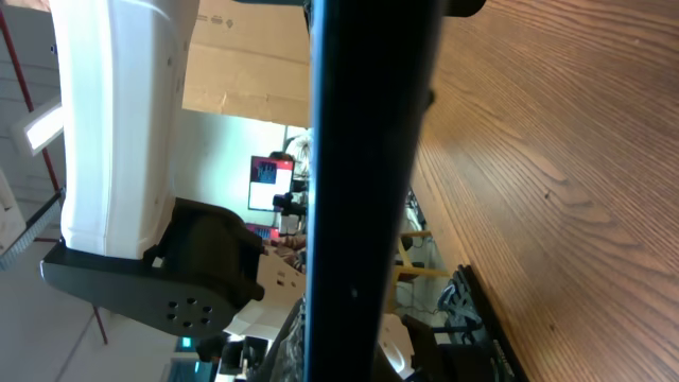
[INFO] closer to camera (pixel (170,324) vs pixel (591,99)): pixel (170,324)
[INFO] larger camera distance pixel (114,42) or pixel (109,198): pixel (109,198)
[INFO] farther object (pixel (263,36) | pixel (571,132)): pixel (263,36)
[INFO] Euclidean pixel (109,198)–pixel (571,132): 43.4 centimeters
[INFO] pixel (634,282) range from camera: 29.2 centimeters
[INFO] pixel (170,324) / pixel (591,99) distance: 44.2 centimeters
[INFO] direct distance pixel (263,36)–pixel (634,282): 75.7 centimeters
